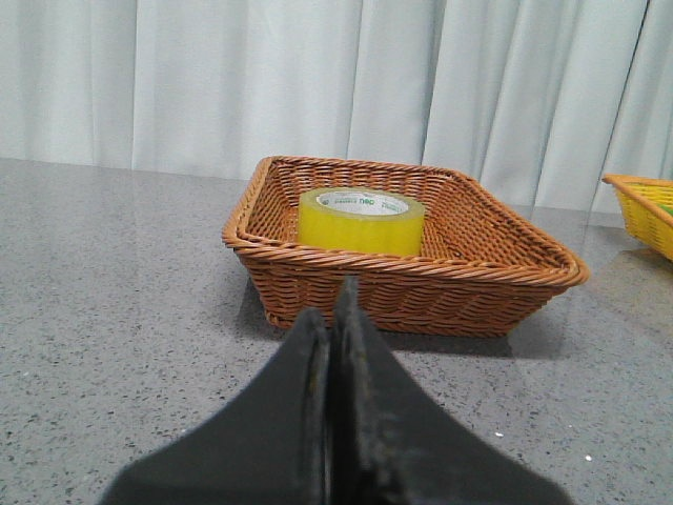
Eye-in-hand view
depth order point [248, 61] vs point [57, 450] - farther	point [248, 61]
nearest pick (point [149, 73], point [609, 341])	point [609, 341]
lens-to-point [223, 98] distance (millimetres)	748
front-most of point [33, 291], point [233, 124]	point [33, 291]
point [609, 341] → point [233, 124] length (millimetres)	568
